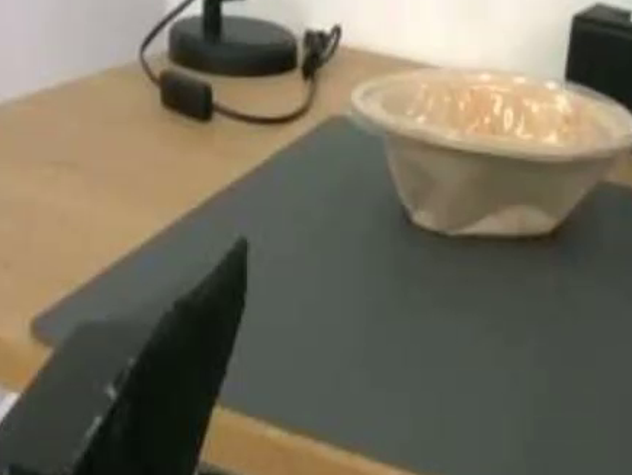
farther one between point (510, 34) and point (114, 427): Point (510, 34)
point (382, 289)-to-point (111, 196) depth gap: 10.0cm
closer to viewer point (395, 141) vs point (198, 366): Point (198, 366)
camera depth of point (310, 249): 47.3cm
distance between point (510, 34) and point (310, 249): 53.6cm
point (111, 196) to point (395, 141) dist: 20.7cm
